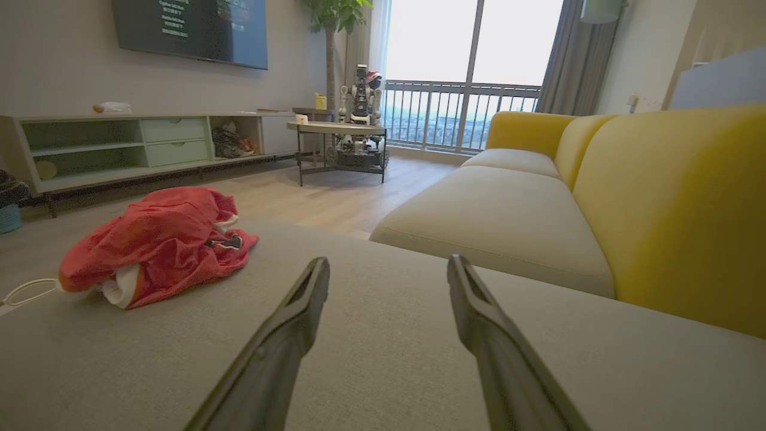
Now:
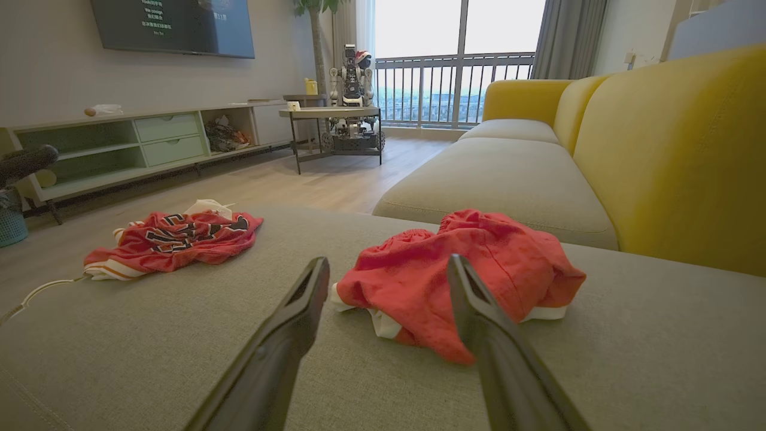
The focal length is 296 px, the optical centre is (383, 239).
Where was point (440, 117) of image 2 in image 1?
[445, 140]
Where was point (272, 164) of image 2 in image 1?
[275, 174]
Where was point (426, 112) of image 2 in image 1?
[432, 133]
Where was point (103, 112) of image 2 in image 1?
[111, 109]
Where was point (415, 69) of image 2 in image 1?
[424, 93]
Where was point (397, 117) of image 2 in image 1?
[402, 136]
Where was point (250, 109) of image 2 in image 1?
[258, 118]
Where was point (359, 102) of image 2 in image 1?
[366, 120]
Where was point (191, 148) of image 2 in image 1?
[196, 152]
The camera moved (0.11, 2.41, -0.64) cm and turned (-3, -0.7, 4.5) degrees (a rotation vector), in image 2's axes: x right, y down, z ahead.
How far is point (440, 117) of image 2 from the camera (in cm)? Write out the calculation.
Same point in image 1: (445, 140)
Lens distortion: small
Without the rotation = (445, 140) rotated by (3, 0.7, -4.5) degrees = (441, 117)
Disparity in x = 441 - 440 = 1 px, too small to triangulate
Depth by eye ≈ 392.4 cm
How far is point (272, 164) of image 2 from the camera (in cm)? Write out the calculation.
Same point in image 1: (275, 174)
Lens distortion: small
Without the rotation = (275, 174) rotated by (3, 0.7, -4.5) degrees = (272, 167)
Disparity in y = 167 - 164 = 3 px, too small to triangulate
Depth by eye ≈ 262.8 cm
